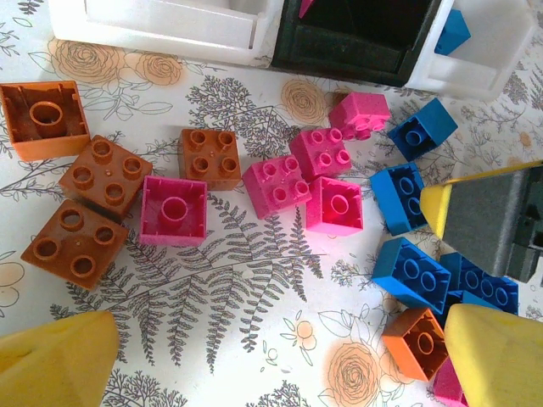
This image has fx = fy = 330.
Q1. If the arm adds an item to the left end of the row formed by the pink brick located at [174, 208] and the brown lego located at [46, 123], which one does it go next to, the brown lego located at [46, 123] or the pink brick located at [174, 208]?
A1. The brown lego

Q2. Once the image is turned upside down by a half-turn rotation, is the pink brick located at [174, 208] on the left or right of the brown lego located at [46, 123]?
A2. Left

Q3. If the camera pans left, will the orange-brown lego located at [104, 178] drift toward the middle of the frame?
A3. Yes

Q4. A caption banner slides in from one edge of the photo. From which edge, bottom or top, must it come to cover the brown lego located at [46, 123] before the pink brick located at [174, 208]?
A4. Top

